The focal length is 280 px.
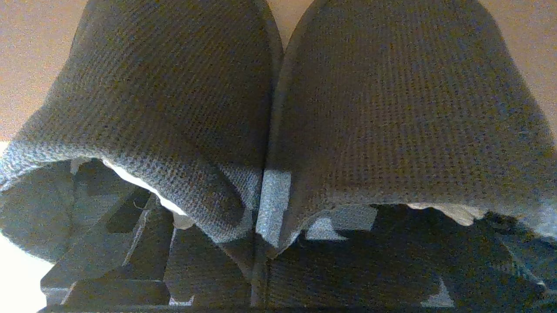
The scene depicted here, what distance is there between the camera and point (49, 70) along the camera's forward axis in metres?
0.137

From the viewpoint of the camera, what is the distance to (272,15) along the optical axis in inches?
5.54

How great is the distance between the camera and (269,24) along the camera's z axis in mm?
138

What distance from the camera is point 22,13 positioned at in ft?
0.449

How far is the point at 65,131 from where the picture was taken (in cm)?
6.7

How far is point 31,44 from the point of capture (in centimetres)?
13.6

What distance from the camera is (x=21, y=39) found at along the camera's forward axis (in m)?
0.136
